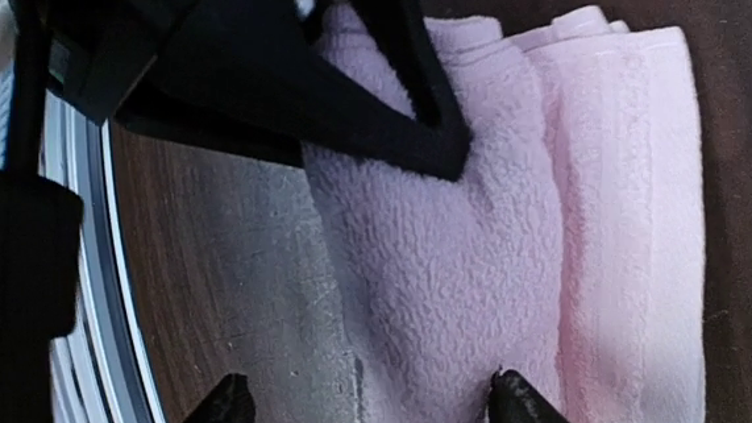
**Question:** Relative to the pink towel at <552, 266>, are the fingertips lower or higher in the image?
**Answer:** In the image, the fingertips appear lower than the pink towel at <552, 266>.

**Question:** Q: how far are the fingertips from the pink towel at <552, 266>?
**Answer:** Measured from the fingertips, the pink towel at <552, 266> is 6.3 cm away.

